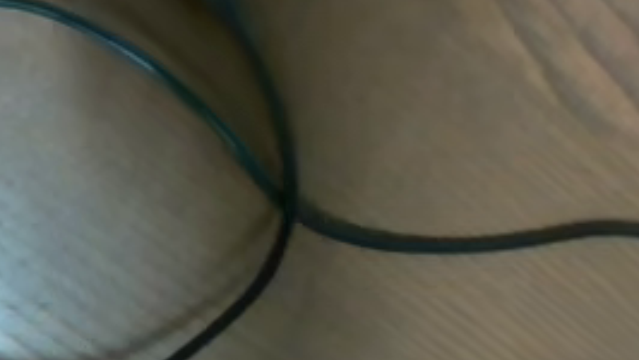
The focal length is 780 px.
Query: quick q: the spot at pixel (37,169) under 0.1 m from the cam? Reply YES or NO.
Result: NO
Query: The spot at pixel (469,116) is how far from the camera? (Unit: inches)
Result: 11.3 in
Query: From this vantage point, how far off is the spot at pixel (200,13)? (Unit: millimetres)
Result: 250 mm
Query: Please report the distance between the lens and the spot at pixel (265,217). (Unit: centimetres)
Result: 26.4 cm
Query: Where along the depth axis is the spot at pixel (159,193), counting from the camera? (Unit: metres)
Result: 0.250 m
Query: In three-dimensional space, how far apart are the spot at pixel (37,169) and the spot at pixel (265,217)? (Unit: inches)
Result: 3.0 in
